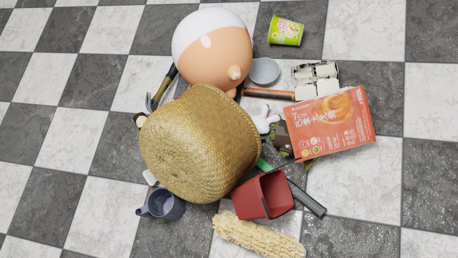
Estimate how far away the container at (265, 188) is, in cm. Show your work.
Opposite edges: (239, 219), (300, 157)
Physical span ≈ 23.1 cm
Apparent span = √((300 - 239)² + (219 - 157)²) = 87 px
Focal length ≈ 330 px
Depth = focal length · physical span / apparent span = 330 · 23.1 / 87 = 87.6 cm
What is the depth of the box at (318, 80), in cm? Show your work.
Opposite edges: (292, 82), (338, 75)
Physical span ≈ 14.6 cm
Apparent span = √((338 - 292)² + (82 - 75)²) = 47 px
Depth = focal length · physical span / apparent span = 330 · 14.6 / 47 = 102.5 cm
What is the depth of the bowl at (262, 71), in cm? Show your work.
Opposite edges: (248, 72), (280, 72)
Physical span ≈ 10.6 cm
Apparent span = 280 - 248 = 32 px
Depth = focal length · physical span / apparent span = 330 · 10.6 / 32 = 109.3 cm
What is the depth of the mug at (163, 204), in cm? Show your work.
Opposite edges: (137, 209), (184, 212)
Physical span ≈ 14.3 cm
Apparent span = √((184 - 137)² + (212 - 209)²) = 47 px
Depth = focal length · physical span / apparent span = 330 · 14.3 / 47 = 100.4 cm
